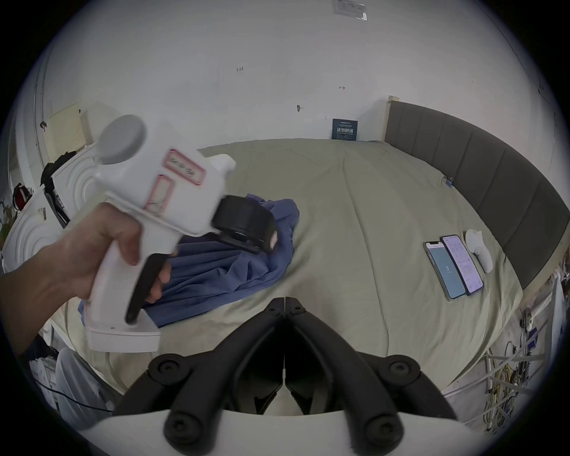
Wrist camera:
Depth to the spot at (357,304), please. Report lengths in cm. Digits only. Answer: 22.2
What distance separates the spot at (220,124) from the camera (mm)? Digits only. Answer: 895
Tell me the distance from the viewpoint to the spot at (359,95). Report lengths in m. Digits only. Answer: 0.784
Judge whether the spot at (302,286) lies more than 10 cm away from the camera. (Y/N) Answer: Y
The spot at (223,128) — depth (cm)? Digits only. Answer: 91.0
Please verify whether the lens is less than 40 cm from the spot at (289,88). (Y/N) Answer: N
